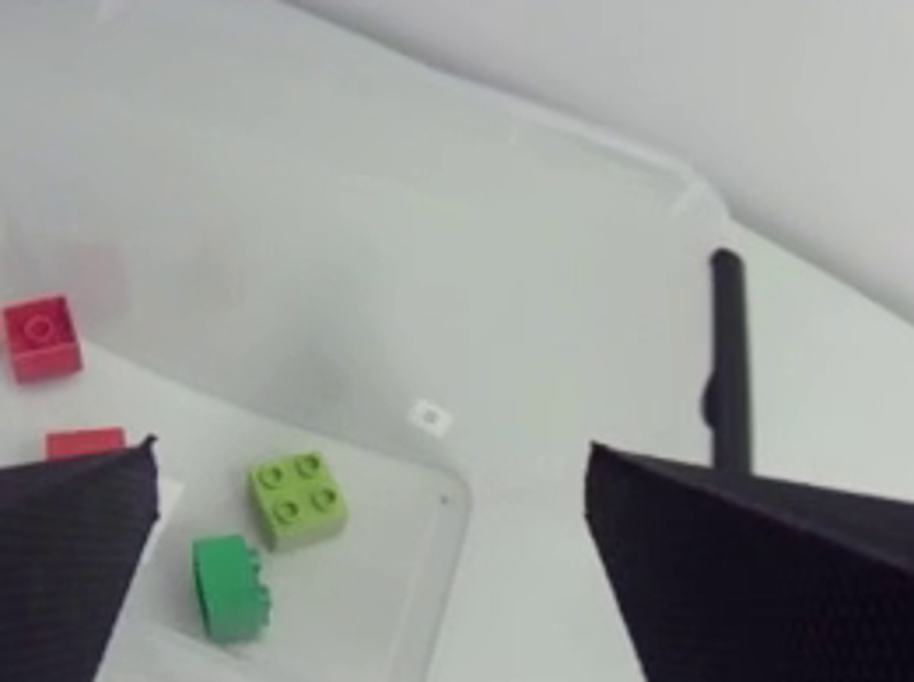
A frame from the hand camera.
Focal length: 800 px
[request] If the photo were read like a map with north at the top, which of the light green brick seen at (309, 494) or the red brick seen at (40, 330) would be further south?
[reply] the light green brick
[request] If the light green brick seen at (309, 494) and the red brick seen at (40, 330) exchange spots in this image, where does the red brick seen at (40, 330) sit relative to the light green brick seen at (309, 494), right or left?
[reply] right
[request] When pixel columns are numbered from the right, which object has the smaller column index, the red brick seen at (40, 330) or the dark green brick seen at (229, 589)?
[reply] the dark green brick
